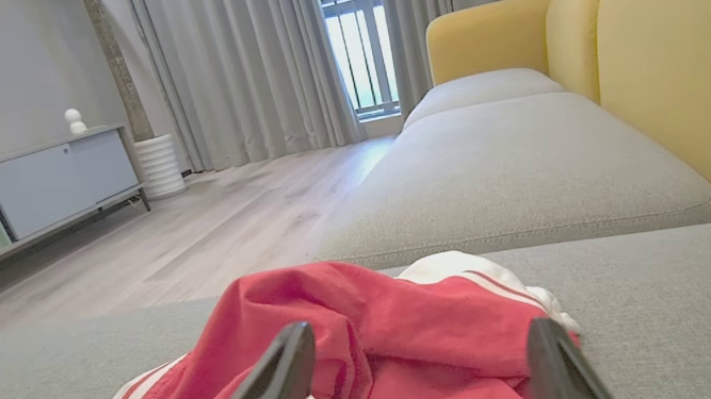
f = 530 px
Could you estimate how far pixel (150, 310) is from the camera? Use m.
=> 0.54
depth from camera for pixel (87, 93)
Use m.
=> 3.51
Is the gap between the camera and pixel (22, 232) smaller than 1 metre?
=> No
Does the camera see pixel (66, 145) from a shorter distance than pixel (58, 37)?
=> Yes
